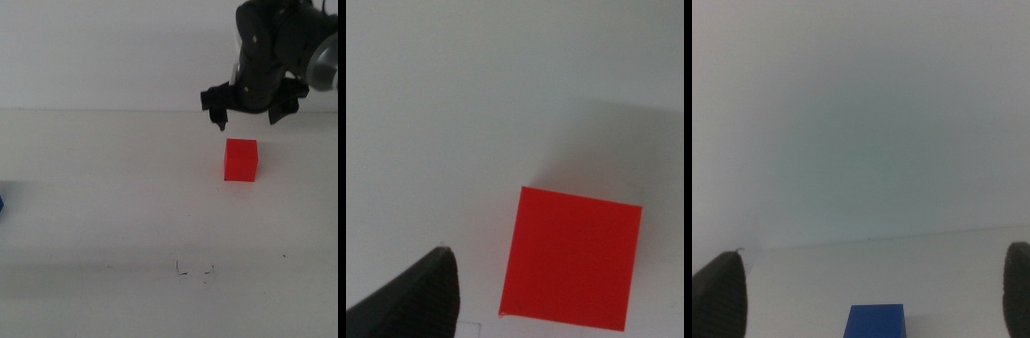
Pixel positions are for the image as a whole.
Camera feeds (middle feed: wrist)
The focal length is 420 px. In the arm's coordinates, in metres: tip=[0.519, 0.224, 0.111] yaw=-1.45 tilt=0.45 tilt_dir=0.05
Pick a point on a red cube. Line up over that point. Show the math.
Red cube: at (570, 257)
Spot straight below the gripper: (575, 259)
Error right in the picture ≈ -0.002 m
Error up in the picture ≈ 0.001 m
Picture right, in the arm's axes = (cos(yaw), sin(yaw)) = (cos(-1.45), sin(-1.45)) = (0.121, -0.993)
Picture up, in the arm's axes = (-sin(yaw), cos(yaw)) = (0.993, 0.121)
Move = error right × picture right + error up × picture up = -0.002 × (0.121, -0.993) + 0.001 × (0.993, 0.121) = (0.001, 0.002) m
New position = tip + move = (0.519, 0.224) + (0.001, 0.002) = (0.520, 0.226) m
Length of the move = √(0.001² + 0.002²) = 0.002 m
Lined up already (within 0.02 m)? 0.002 < 0.02, so yes
